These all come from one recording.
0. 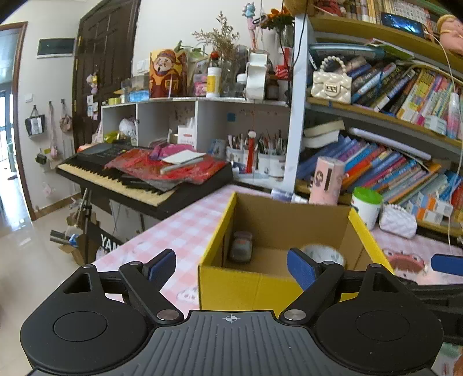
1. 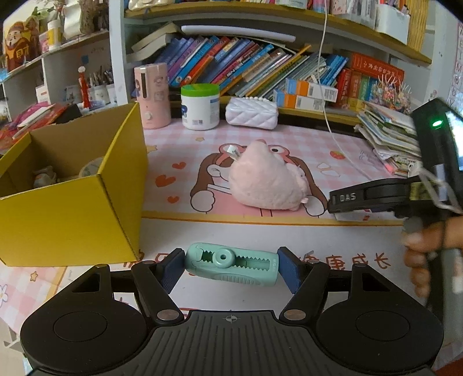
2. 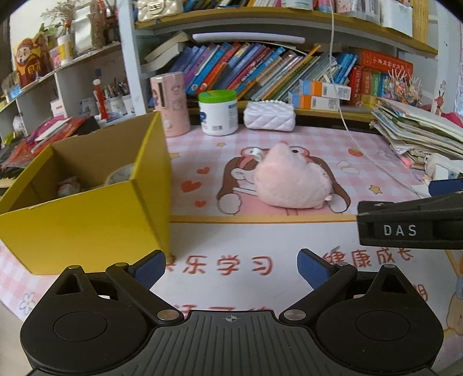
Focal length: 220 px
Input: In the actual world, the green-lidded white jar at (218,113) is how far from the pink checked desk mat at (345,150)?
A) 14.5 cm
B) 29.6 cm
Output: B
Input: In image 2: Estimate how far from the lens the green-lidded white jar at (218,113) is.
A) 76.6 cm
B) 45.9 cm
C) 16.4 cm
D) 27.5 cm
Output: B
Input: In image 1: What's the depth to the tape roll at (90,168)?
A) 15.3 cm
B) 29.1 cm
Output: B
